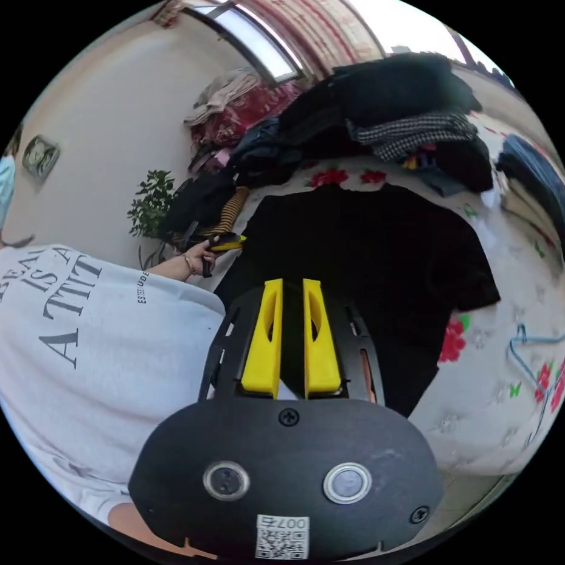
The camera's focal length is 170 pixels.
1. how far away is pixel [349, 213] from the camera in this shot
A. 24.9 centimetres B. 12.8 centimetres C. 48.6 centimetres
C. 48.6 centimetres
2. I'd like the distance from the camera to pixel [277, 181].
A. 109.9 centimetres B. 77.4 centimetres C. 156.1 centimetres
B. 77.4 centimetres
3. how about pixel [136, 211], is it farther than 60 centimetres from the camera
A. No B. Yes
B. Yes
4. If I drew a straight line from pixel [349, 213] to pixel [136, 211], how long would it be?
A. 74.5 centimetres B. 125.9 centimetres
B. 125.9 centimetres
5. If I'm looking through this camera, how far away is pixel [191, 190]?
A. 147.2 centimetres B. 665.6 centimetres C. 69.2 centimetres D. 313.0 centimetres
C. 69.2 centimetres
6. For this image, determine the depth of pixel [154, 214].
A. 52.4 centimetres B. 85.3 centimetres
B. 85.3 centimetres
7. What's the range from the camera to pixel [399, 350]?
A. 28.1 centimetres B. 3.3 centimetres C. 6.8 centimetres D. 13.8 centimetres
A. 28.1 centimetres
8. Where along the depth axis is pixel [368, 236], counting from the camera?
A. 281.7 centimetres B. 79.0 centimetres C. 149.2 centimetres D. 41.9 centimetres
D. 41.9 centimetres
